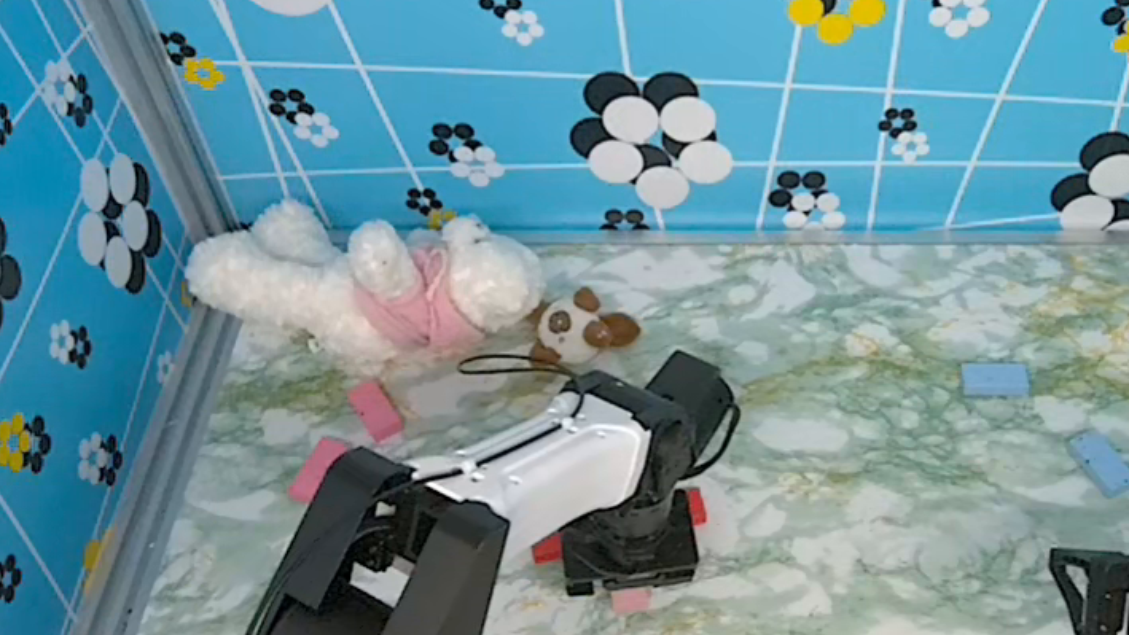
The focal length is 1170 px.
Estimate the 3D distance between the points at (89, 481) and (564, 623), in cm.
45.0
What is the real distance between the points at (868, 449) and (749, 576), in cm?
16.9
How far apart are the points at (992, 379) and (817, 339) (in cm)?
17.1
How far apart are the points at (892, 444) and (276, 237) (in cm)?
62.2
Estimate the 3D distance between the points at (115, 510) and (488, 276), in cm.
41.0
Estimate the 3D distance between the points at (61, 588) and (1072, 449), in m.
0.882
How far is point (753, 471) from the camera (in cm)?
104.9
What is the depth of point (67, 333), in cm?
99.9
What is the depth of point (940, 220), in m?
1.267
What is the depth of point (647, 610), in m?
0.963
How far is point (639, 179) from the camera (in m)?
1.223
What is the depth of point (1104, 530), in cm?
100.8
